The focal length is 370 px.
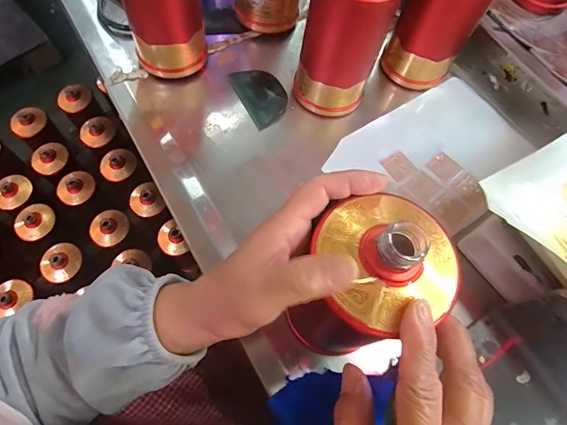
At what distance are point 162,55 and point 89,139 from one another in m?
0.55

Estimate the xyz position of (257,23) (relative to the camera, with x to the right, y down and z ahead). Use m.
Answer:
(-0.037, -0.262, 0.507)

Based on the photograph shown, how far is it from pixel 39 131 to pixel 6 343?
0.83 meters

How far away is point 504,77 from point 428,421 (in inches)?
19.59

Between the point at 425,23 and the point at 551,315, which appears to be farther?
the point at 425,23

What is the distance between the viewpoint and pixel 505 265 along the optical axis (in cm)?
36.9

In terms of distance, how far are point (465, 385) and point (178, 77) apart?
1.472 ft

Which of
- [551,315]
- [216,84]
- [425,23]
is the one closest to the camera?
[551,315]

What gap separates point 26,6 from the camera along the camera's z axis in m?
1.31

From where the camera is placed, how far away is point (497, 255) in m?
0.37

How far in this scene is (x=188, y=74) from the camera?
0.47m

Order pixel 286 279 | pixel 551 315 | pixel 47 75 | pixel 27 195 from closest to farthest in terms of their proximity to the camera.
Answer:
pixel 286 279
pixel 551 315
pixel 27 195
pixel 47 75

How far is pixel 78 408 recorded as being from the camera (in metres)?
0.27

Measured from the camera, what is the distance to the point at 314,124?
53.3 centimetres

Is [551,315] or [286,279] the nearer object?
[286,279]

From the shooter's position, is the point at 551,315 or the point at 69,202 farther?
the point at 69,202

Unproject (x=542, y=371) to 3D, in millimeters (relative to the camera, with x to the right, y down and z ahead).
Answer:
(243, 150, 360)

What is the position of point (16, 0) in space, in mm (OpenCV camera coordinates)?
(-960, -761, 1282)

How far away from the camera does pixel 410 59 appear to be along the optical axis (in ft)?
1.61

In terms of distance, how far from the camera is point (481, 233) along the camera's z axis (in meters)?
0.38

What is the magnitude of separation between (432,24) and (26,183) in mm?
879

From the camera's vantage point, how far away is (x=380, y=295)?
0.21 meters

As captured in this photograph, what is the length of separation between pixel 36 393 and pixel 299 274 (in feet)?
0.69
